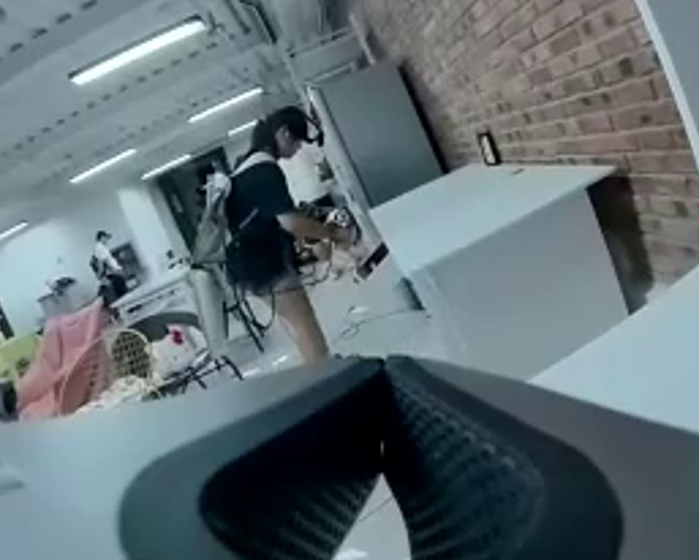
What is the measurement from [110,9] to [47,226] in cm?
275.5

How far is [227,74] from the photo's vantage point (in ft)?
11.392

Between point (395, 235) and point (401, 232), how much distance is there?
0.072 feet

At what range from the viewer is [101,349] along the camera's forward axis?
241.9 centimetres

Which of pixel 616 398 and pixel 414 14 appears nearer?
pixel 616 398

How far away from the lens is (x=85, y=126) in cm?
352.3

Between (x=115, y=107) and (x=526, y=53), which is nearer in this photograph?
(x=526, y=53)

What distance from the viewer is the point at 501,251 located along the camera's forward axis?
3.041ft

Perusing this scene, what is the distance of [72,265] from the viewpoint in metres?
4.213

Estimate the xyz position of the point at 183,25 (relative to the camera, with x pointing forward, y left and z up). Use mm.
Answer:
(2539, 1281, 1785)

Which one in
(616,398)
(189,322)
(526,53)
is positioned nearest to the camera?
(616,398)

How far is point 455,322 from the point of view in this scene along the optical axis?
0.976m

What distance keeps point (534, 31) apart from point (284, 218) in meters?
1.095

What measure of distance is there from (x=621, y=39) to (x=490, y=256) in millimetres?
565

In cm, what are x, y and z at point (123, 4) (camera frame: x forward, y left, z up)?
(229.2, 167.2, 182.6)

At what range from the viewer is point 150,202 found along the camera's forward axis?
13.221ft

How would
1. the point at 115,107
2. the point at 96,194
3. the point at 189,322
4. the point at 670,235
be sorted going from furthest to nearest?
the point at 96,194 > the point at 115,107 > the point at 189,322 > the point at 670,235

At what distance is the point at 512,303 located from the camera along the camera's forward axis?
96.6 cm

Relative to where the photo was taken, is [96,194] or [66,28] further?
[96,194]

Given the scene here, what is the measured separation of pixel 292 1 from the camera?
286.3cm

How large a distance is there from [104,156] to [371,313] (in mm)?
3107

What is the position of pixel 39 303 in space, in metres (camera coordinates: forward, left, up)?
(4.355, 3.562, -0.453)

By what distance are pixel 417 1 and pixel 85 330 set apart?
8.875 feet
